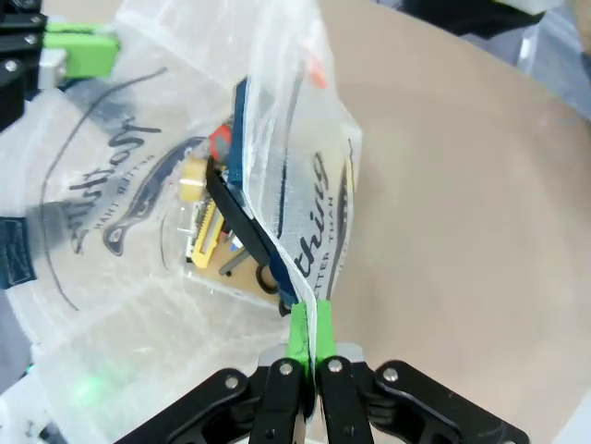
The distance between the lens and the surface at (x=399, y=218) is 38.8 centimeters.
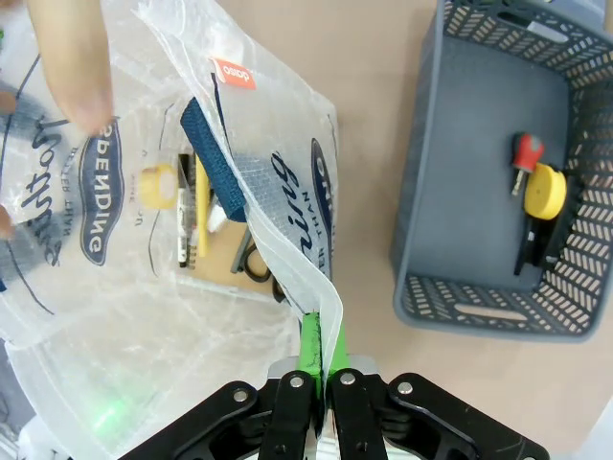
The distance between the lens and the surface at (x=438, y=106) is 34.3 centimeters.
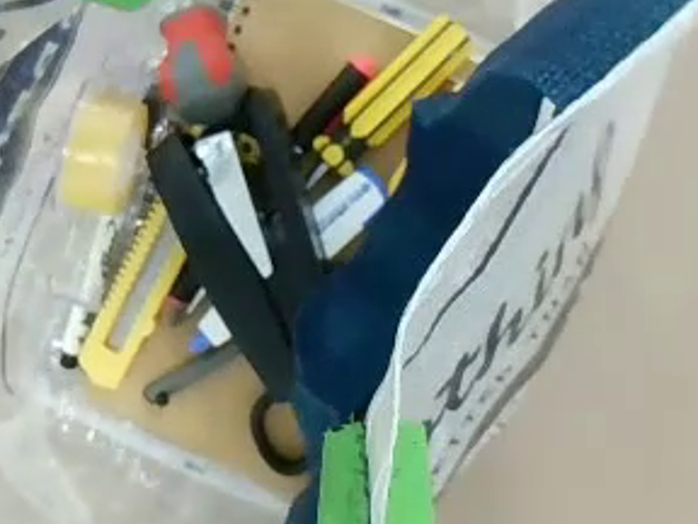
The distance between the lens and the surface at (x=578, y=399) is 39.5 centimeters.
